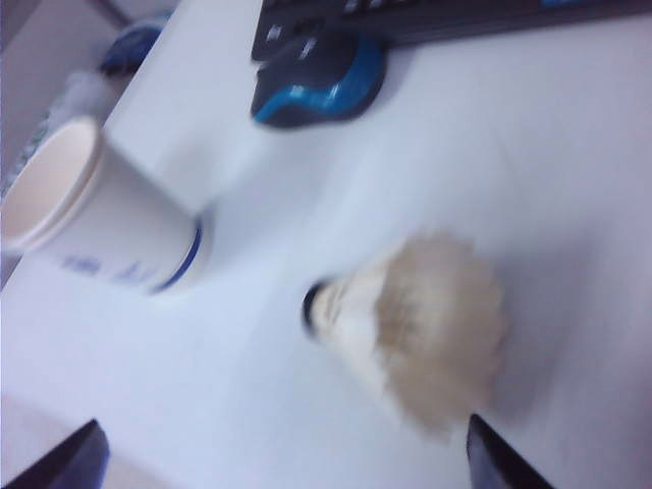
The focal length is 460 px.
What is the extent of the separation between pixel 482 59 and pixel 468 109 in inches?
1.27

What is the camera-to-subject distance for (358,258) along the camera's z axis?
222 mm

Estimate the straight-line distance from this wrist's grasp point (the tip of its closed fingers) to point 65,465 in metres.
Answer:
0.040

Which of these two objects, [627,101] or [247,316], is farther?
[247,316]

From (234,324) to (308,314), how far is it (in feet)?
0.161

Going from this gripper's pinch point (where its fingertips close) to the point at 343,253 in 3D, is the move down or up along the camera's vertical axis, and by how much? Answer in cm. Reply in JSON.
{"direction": "up", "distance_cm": 3.2}

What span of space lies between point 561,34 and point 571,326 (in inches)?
5.62

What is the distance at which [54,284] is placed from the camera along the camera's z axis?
14.44 inches

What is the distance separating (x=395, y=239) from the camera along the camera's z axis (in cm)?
21.6

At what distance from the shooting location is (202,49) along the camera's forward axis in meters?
0.432

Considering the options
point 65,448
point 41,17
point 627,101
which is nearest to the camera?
point 65,448

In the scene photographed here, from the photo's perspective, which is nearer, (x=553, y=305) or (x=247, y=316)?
(x=553, y=305)

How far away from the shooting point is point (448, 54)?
255 mm

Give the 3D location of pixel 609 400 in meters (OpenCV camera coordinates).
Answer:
(0.086, 0.049, 0.144)

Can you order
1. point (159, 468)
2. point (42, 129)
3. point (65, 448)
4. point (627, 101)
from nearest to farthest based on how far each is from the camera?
point (65, 448) → point (627, 101) → point (159, 468) → point (42, 129)

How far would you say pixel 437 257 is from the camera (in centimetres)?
15.2

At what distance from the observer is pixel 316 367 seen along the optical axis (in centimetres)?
20.6

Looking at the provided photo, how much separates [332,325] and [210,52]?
341 mm

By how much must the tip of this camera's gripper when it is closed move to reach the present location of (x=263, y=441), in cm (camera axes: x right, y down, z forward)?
(-2.1, 4.9, 10.7)

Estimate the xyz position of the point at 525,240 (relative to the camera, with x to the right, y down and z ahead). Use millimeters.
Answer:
(76, -1, 182)

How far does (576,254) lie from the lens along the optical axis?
170 millimetres

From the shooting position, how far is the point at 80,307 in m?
0.331

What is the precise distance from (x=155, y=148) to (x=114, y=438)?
1.104 ft

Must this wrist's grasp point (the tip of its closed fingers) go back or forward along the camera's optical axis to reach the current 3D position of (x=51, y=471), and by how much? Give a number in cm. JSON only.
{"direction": "back", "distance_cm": 1.9}

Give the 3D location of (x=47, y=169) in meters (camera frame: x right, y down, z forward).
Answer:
(-0.149, -0.039, 0.244)

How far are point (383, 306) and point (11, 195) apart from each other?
0.218 meters

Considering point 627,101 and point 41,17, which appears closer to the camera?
point 627,101
